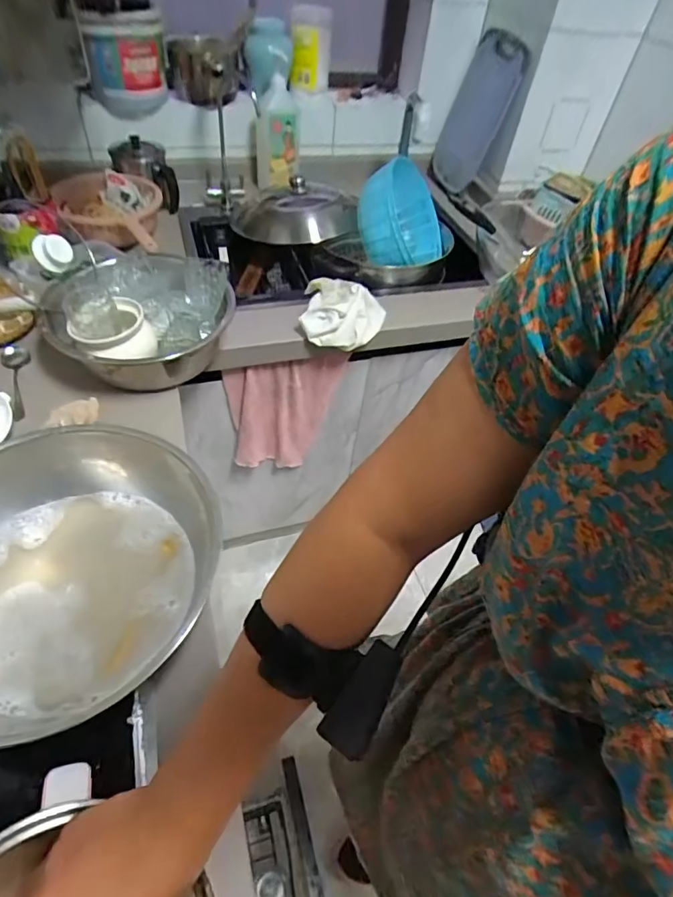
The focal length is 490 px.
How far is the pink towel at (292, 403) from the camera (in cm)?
102.9
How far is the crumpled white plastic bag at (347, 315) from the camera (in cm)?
89.3
